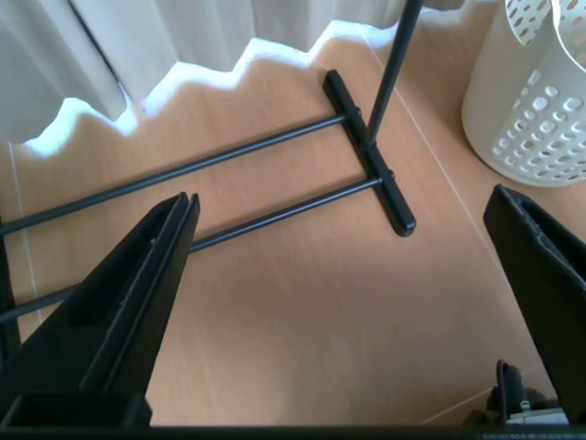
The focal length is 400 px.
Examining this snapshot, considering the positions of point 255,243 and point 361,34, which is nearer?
point 255,243

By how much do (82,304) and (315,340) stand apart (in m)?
0.619

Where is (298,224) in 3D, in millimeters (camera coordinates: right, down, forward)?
(12, 9, 808)

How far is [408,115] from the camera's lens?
2.958ft

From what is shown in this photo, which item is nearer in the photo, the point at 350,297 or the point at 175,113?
the point at 350,297

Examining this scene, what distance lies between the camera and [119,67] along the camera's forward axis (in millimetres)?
761

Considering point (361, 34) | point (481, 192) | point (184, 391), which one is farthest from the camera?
point (361, 34)

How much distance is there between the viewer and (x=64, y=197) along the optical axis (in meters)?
0.837

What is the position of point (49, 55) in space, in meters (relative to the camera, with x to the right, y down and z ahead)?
(-0.415, -0.280, 0.697)

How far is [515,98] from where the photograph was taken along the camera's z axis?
660 millimetres

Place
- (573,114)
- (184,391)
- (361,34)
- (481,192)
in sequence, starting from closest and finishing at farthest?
(573,114) < (184,391) < (481,192) < (361,34)

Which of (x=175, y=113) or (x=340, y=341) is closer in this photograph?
(x=340, y=341)

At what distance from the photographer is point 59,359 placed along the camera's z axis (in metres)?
0.125

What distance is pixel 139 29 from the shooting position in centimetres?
74.7

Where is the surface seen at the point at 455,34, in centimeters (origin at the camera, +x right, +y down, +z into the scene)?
(41.4, -47.0, 99.2)

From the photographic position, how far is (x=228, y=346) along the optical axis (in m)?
0.724

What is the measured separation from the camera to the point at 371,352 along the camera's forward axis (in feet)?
2.347

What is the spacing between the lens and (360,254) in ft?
2.567

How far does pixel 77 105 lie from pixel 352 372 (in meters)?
0.810

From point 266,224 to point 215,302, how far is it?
177 millimetres

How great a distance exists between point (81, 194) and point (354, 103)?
621 millimetres

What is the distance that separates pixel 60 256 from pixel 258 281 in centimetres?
38.9

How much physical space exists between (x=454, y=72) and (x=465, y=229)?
405 mm
